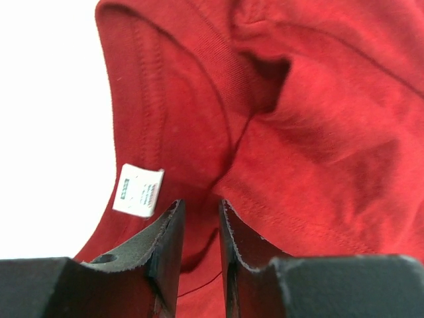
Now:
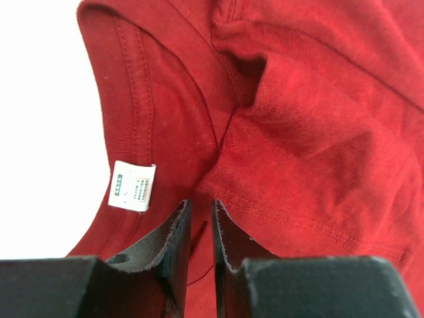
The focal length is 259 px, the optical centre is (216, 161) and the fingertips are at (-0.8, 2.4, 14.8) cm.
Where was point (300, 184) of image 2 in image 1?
[318, 192]
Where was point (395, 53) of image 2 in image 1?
out of view
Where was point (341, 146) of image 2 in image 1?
[364, 153]
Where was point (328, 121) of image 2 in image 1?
[354, 127]
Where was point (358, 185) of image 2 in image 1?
[381, 195]
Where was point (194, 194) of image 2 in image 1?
[205, 199]
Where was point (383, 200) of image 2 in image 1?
[405, 211]
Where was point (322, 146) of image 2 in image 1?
[345, 153]
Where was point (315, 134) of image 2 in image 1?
[338, 141]
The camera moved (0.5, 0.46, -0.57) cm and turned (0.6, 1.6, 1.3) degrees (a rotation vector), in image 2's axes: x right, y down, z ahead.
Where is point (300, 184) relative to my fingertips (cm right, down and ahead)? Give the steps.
In image 1: (318, 192)
Lens distortion: small
Corrected for the turn = (318, 192) rotated by (-0.6, -1.6, -1.3) degrees = (311, 192)
Shift in x = 311 - 300 = 11 px
Pixels from centre = 311 - 216 = 95 px
Depth = (focal length * move right - pixels from centre * move ahead) / shift = (259 * 0.5 - 95 * (-0.57)) / 11 = (129.5 - (-54.15)) / 11 = 183.65 / 11 = 16.7 cm
Right of the camera = (x - centre x) * depth / focal length = (300 - 216) * 16.7 / 259 = 5.4 cm
Down from the camera = (y - centre y) * depth / focal length = (184 - 161) * 16.7 / 259 = 1.5 cm
From the fingertips = (right, down, depth) - fingertips = (5.4, 1.5, 16.7) - (-0.8, 2.4, 14.8) = (6.2, -0.9, 1.9) cm
Between the fingers? no
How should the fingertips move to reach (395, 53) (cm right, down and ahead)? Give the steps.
In image 1: out of view, so can't triangulate
Depth by eye ~ 14.7 cm
Right of the camera ~ 10.3 cm
Down from the camera ~ -6.2 cm
From the fingertips = (right, down, depth) - fingertips = (10.3, -6.2, 14.7) - (-0.8, 2.4, 14.8) = (11.1, -8.6, -0.1) cm
Between the fingers? no
